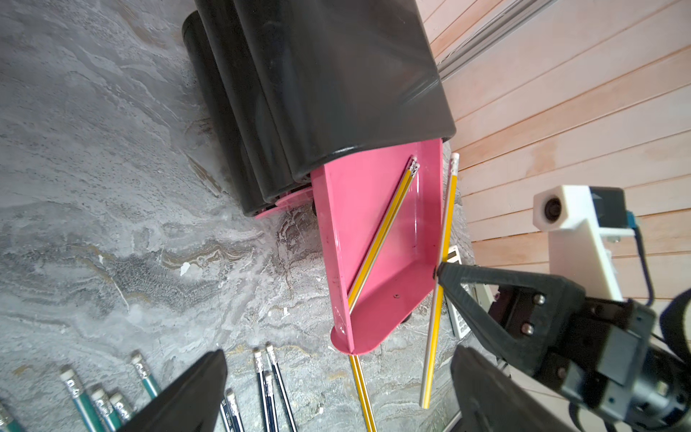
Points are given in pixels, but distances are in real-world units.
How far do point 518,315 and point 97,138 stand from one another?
368 mm

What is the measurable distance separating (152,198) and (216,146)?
8.3 cm

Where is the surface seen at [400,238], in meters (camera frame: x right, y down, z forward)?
(0.072, 0.021, 0.286)

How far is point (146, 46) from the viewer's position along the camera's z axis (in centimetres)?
25.4

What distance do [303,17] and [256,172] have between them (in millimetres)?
112

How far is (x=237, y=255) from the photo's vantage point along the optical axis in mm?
270

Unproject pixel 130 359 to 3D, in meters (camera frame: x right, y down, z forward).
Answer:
(-0.176, 0.110, 0.203)

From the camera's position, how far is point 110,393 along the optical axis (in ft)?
0.631

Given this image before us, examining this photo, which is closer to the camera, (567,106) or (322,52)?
(322,52)

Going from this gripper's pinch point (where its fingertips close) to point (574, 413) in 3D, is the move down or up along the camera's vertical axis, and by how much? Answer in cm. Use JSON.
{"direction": "down", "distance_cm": 5.5}

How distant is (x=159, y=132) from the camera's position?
0.809 ft

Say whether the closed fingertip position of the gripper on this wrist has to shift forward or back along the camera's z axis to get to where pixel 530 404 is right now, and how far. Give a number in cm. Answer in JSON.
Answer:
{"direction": "back", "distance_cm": 3.4}

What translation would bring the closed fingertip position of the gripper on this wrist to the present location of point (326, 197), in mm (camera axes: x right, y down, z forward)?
(-10, -65, 75)

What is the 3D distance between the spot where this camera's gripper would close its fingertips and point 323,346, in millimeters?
240

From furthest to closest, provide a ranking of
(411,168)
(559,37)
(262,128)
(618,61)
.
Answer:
(559,37)
(618,61)
(411,168)
(262,128)

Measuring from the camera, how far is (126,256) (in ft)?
0.702

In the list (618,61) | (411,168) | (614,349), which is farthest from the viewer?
(618,61)

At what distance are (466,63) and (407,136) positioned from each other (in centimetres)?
61.3

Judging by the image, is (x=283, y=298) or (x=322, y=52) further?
(x=283, y=298)

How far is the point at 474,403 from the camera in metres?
0.077

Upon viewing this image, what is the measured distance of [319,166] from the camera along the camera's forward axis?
0.160 meters

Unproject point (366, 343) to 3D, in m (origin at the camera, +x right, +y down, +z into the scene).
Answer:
(0.023, 0.101, 0.211)

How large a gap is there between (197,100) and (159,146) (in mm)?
68

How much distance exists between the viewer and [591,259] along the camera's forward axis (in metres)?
0.170

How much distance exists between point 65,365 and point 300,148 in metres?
0.234

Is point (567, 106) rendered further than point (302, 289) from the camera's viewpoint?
Yes

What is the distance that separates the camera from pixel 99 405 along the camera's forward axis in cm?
18.7
